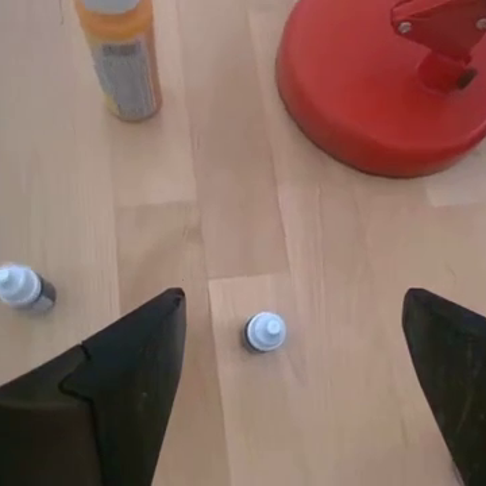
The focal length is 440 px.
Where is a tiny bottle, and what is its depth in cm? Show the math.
Pixel: (265, 331)
Endpoints: (243, 332), (285, 332)
Span in pixels = 285 - 243 = 42 px
True span ≈ 2.1 cm
Distance from the camera = focal length × true span / span in pixels = 440 × 2.1 / 42 = 22.0 cm
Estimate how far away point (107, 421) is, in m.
0.066
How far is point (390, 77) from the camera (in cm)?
26.7
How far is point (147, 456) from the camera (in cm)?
8.4
